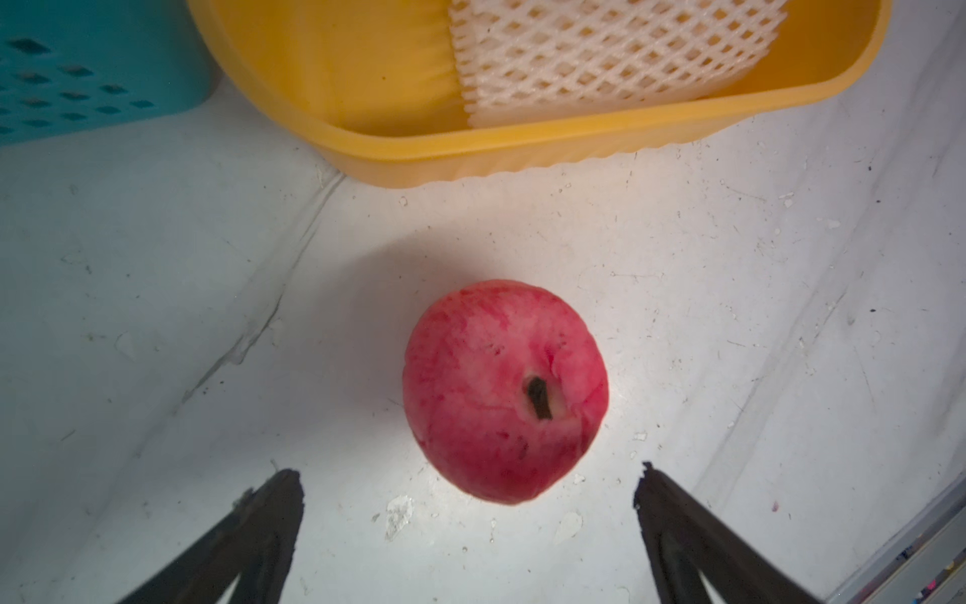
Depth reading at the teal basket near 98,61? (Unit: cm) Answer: 9.4 cm
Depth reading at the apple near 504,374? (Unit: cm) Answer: 10.0 cm
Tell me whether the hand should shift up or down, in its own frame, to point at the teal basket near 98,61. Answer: up
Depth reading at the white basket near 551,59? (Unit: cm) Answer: 12.8 cm
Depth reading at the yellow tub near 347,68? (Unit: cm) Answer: 15.0 cm
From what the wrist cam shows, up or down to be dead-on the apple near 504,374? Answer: up
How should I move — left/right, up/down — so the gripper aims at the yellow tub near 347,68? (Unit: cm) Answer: 5.6 cm to the left and 10.5 cm up
